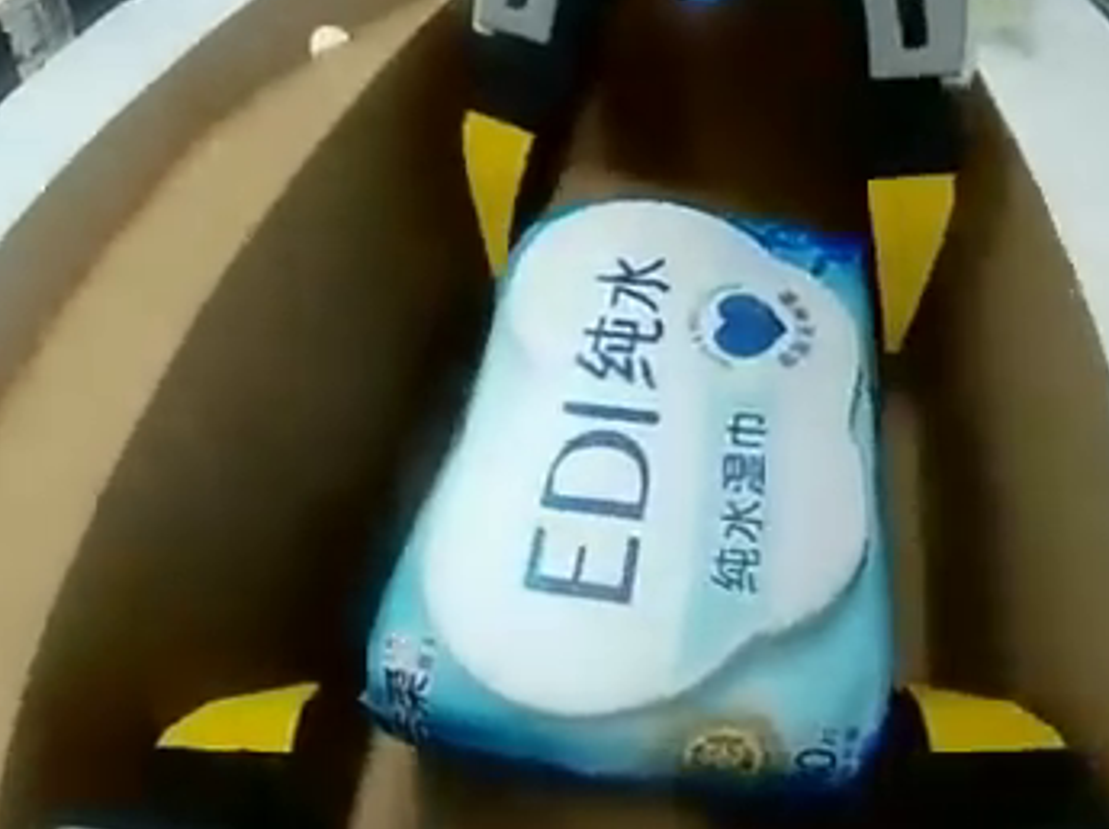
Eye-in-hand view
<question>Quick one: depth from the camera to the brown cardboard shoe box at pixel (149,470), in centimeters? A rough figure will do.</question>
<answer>9 cm</answer>
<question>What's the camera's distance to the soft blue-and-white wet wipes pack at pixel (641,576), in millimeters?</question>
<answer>103 mm</answer>
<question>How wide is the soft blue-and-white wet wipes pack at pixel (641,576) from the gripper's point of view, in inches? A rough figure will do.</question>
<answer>3 in</answer>
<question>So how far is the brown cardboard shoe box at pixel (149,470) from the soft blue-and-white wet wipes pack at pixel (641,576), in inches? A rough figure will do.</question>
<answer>3 in</answer>
